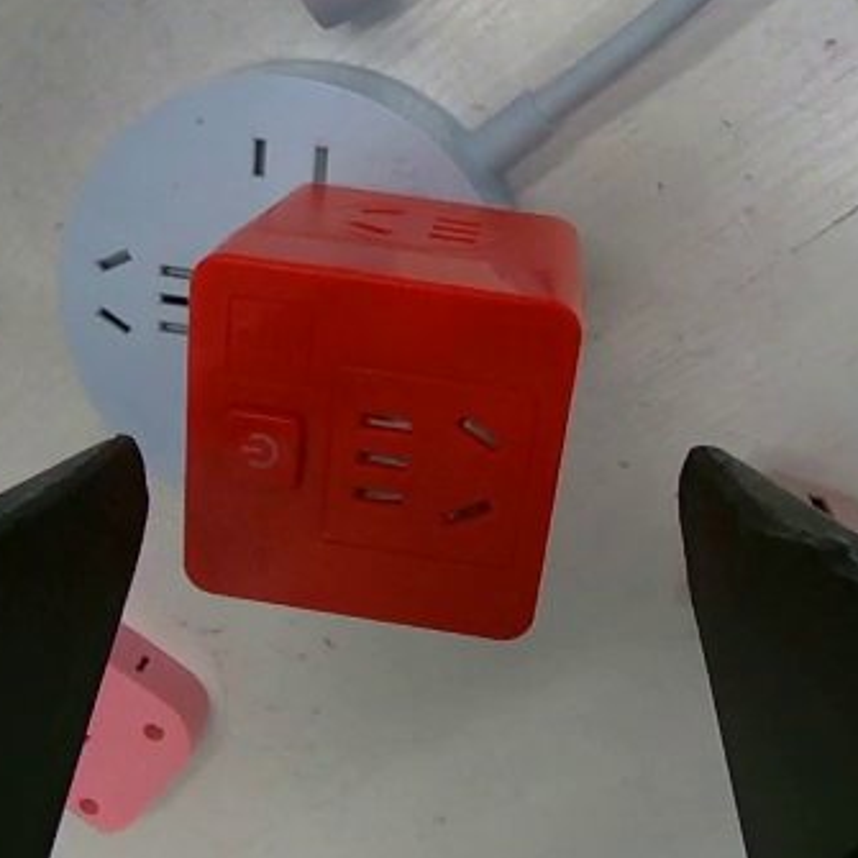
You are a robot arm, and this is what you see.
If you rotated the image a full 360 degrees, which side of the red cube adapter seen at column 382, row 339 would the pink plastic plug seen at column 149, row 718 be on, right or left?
Left.
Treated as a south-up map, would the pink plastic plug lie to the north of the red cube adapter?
Yes.
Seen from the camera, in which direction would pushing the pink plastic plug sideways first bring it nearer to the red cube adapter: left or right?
Right.
